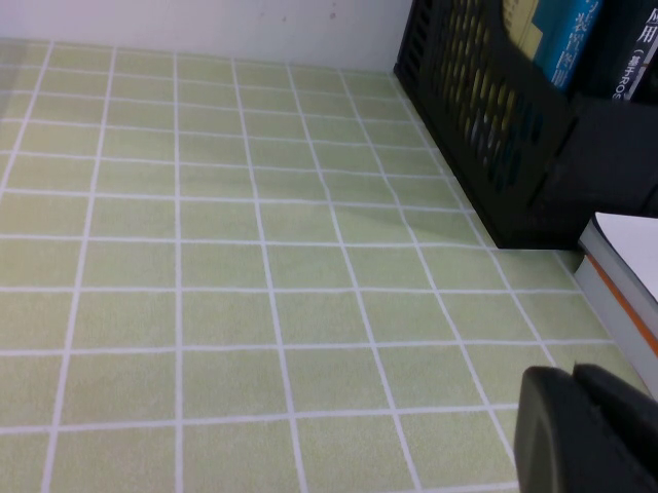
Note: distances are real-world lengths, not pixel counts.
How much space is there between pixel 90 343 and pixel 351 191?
0.207 metres

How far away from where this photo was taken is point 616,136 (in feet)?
1.191

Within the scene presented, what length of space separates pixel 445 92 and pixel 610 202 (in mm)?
163

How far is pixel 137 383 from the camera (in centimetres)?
28.0

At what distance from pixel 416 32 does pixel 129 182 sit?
0.304 m

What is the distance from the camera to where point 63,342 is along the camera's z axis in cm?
29.0

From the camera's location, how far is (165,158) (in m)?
0.423

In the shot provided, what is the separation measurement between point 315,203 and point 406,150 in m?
0.119

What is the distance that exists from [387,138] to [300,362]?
0.253m

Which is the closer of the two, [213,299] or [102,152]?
[213,299]

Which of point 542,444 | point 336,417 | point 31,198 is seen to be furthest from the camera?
point 31,198

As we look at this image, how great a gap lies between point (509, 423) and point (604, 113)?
17.9cm

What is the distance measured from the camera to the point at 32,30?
0.518 meters

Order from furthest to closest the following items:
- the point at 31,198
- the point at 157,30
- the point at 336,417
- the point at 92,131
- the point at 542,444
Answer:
1. the point at 157,30
2. the point at 92,131
3. the point at 31,198
4. the point at 336,417
5. the point at 542,444

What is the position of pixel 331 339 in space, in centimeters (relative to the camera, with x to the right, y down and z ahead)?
(0.0, 4.5, 32.3)

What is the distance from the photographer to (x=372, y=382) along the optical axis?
30.6 cm

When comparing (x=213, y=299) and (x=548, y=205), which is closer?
(x=213, y=299)

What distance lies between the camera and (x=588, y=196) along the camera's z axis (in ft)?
1.293

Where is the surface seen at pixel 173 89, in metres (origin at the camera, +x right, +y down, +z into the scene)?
(-0.126, -0.130, 0.500)

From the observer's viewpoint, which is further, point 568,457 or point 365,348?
point 365,348

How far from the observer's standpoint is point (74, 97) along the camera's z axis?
18.18 inches

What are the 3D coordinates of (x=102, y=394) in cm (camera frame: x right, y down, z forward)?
(-9.9, 6.2, 27.2)

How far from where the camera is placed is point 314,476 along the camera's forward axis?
26.1 centimetres
